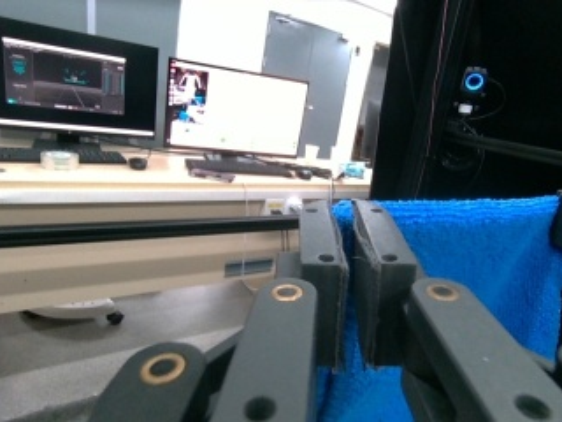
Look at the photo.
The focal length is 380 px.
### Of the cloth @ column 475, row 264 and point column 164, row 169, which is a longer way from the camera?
Point column 164, row 169 is deeper.

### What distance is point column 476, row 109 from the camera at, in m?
Roughly 1.291 m from the viewpoint.

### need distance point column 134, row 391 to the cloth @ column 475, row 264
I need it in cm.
It comes to 14.7 cm.

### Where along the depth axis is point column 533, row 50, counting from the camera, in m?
Estimated at 1.130 m.

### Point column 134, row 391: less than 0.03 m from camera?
nope

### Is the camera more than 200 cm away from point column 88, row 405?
nope

